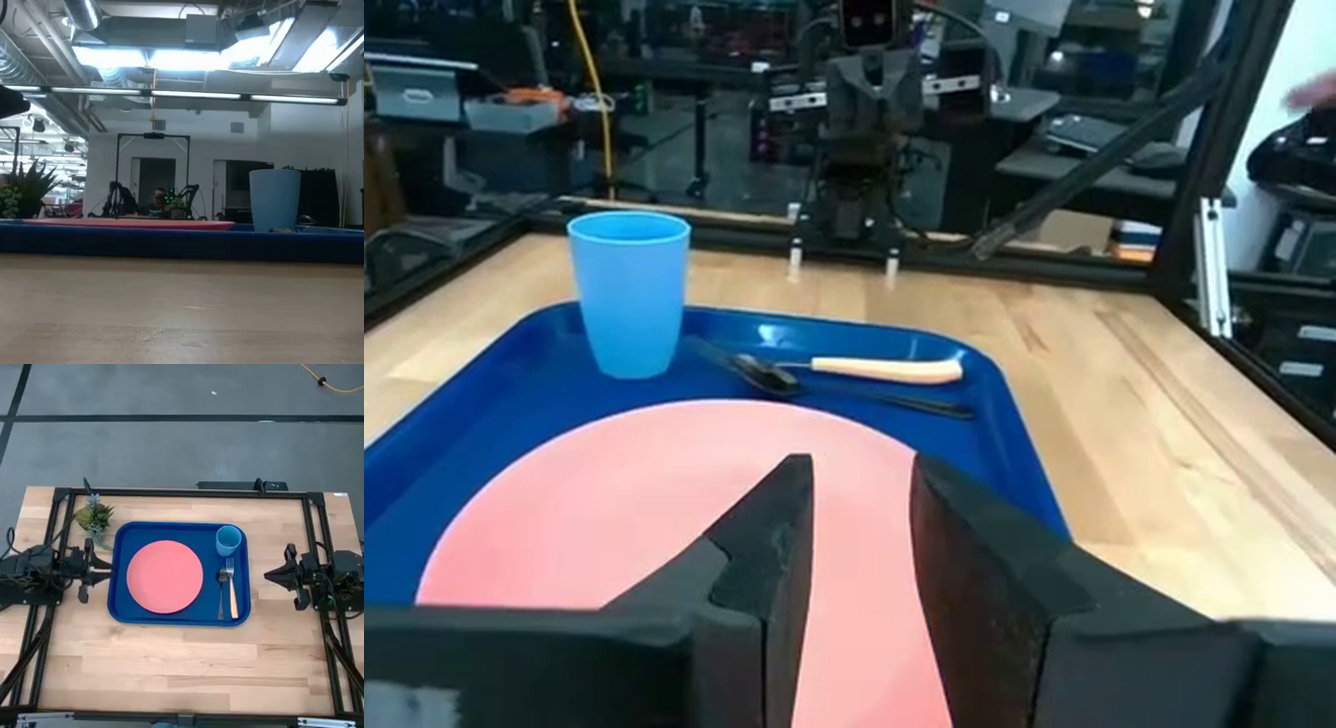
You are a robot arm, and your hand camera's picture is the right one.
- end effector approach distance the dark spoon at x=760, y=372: 34.4 cm
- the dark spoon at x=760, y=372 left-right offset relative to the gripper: 3.9 cm left
